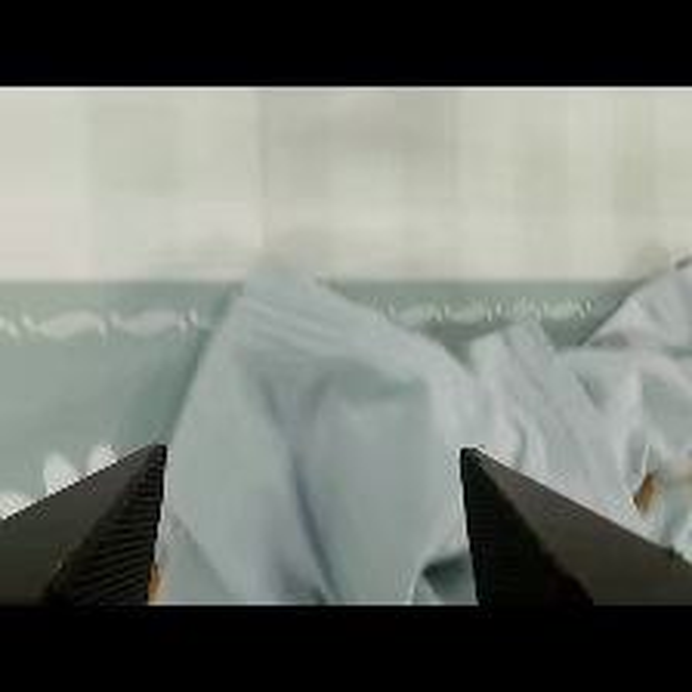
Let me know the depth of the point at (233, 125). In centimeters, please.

33.8

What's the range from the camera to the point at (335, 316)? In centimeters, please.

36.1

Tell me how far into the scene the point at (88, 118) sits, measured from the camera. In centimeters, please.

30.8

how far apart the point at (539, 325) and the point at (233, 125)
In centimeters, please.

20.4

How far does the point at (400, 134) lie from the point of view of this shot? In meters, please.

0.381

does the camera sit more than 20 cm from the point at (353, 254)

yes

